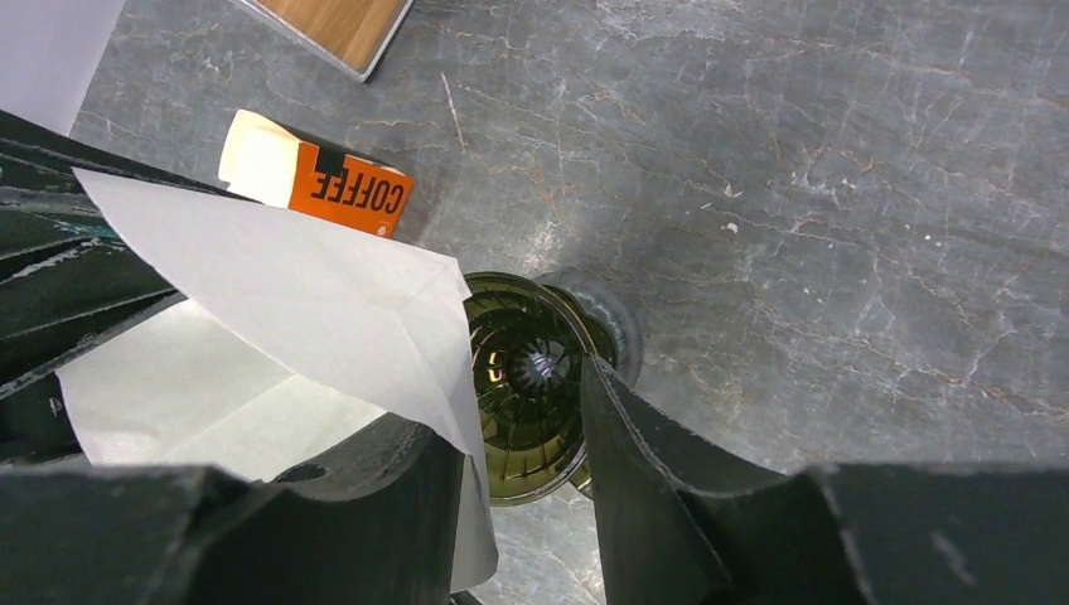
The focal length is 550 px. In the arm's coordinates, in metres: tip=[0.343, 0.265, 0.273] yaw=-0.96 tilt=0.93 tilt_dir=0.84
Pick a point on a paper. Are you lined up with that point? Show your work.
Paper: pixel (339, 301)
Spot straight below the gripper: (628, 333)
Gap right in the image ≈ -0.033 m
Gap up in the image ≈ 0.018 m
Image right, in the arm's axes = (cos(yaw), sin(yaw)) = (cos(-0.96), sin(-0.96)) = (0.574, -0.819)
Image up, in the arm's axes = (-sin(yaw), cos(yaw)) = (0.819, 0.574)
Move = gap right × image right + gap up × image up = -0.033 × (0.574, -0.819) + 0.018 × (0.819, 0.574) = (-0.004, 0.037) m
Target = tip + move = (0.343, 0.265) + (-0.004, 0.037) = (0.339, 0.302) m
Length of the move = √((-0.004)² + 0.037²) = 0.037 m
Lined up (within 0.02 m)? 0.037 ≥ 0.02, so no
